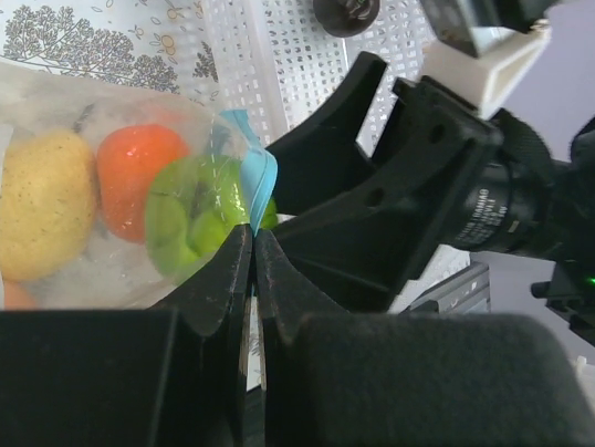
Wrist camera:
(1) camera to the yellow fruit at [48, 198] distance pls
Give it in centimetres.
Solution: 22.6cm
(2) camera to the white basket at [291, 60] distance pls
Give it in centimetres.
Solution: 44.3cm
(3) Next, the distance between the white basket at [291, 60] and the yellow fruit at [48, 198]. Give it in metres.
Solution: 0.293m
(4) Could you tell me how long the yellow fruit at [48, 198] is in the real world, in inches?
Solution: 3.3in
